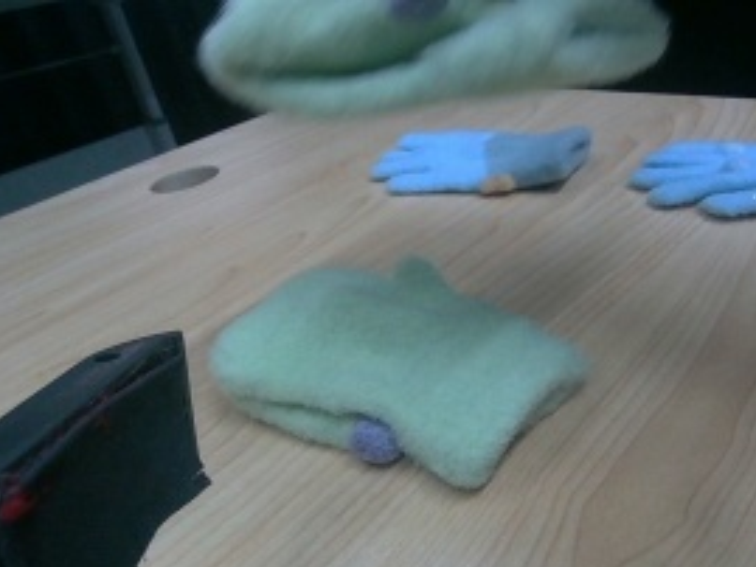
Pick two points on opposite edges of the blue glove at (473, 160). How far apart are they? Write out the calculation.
Physical size ≈ 12.6 cm
Edge pixels: (377, 163), (585, 158)
Size in pixels = √((585 - 377)² + (163 - 158)²) = 208 px
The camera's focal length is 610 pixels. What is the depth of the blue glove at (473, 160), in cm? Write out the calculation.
Distance = focal length · physical size / size in pixels = 610 · 12.6 / 208 = 37.0 cm
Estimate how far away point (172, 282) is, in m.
0.301
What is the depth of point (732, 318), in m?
0.212
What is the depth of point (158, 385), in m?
0.081
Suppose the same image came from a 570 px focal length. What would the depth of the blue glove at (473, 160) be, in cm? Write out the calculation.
Distance = focal length · physical size / size in pixels = 570 · 12.6 / 208 = 34.5 cm
